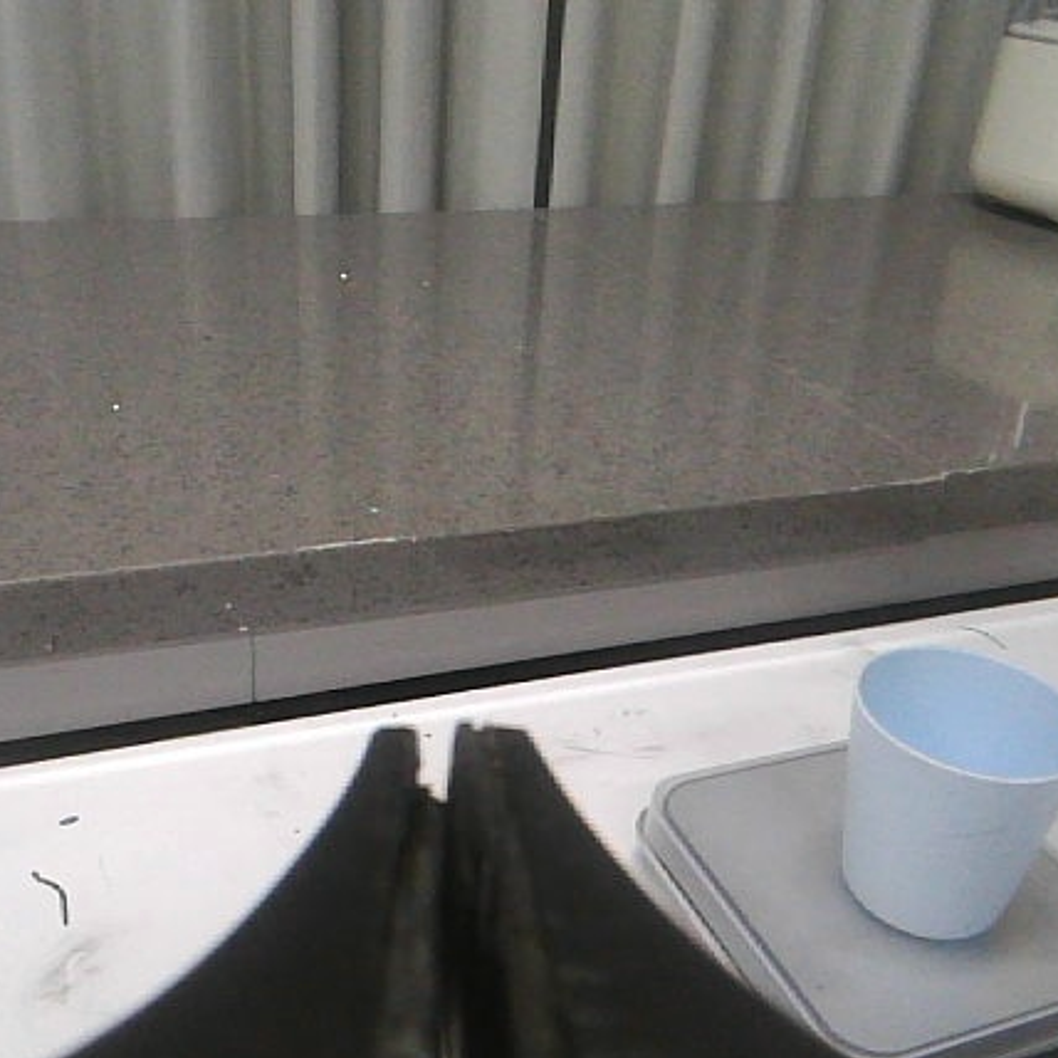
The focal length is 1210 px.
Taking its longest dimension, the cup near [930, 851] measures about 0.103 meters.
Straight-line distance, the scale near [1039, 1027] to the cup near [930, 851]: 0.069 meters.
